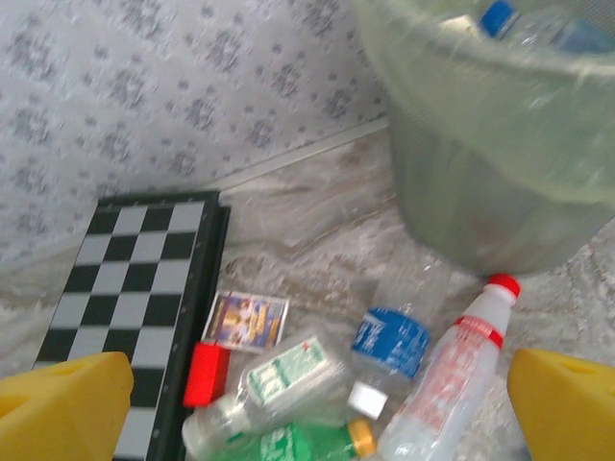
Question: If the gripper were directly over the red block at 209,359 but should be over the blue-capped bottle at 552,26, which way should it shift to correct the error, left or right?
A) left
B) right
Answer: B) right

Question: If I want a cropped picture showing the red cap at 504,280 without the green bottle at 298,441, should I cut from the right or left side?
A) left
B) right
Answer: A) left

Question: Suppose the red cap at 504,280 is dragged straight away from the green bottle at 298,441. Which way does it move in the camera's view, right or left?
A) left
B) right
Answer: B) right

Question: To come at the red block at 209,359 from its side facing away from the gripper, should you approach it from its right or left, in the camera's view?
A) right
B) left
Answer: B) left

